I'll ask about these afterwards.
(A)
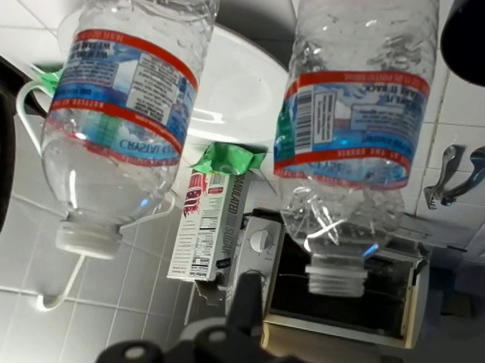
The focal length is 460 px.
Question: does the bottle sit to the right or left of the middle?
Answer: right

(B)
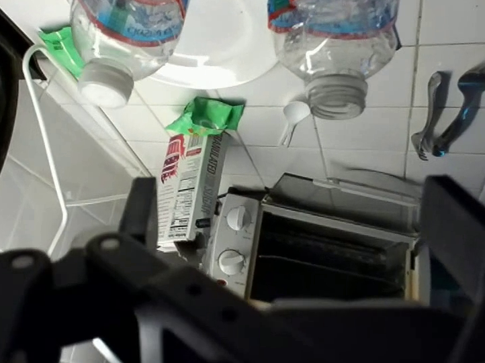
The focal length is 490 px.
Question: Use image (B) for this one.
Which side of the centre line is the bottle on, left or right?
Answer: left

